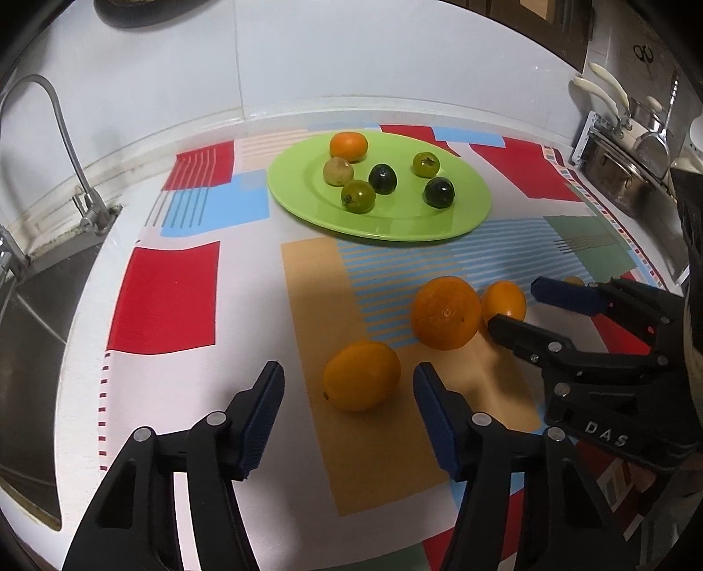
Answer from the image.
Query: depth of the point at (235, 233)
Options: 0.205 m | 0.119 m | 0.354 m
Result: 0.205 m
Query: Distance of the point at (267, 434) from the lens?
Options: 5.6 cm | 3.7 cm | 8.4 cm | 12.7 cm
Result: 8.4 cm
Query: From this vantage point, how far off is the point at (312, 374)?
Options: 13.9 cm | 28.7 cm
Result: 13.9 cm
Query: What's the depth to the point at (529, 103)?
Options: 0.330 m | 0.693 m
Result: 0.330 m
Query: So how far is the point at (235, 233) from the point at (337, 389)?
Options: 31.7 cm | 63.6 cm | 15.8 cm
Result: 15.8 cm
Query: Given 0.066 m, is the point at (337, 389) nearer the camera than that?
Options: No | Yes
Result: No
